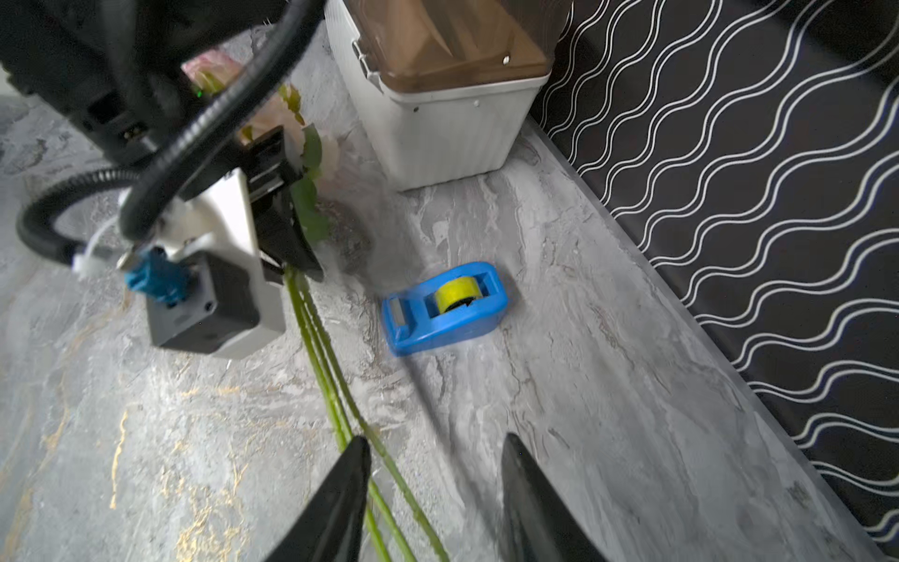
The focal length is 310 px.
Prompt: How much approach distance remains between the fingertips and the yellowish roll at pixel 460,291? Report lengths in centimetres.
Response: 18.2 centimetres

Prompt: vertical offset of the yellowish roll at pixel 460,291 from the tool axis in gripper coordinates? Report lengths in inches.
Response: Down: 1.9 inches

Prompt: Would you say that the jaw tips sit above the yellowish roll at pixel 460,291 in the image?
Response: No

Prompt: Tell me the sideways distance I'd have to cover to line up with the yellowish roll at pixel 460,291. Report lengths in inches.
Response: Right: 0.8 inches

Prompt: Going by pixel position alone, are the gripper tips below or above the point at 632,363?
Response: Below

